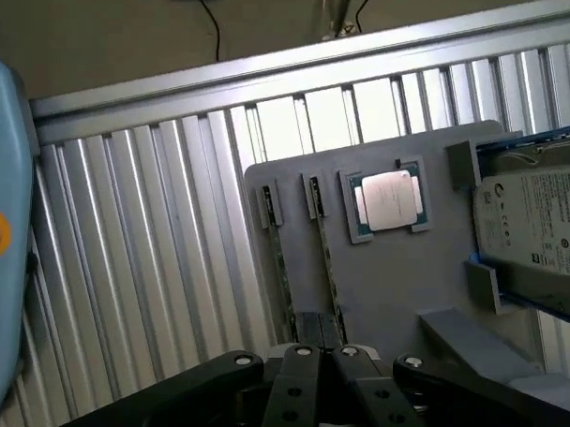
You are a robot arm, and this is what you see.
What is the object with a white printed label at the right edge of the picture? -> It is a hard drive.
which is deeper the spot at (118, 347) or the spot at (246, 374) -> spot at (118, 347)
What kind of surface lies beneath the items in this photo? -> The items rest on a ridged, silver-coloured metal surface.
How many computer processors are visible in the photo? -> There is one computer processor visible.
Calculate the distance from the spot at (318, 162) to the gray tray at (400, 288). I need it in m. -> 0.121
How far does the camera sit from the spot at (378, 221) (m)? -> 0.280
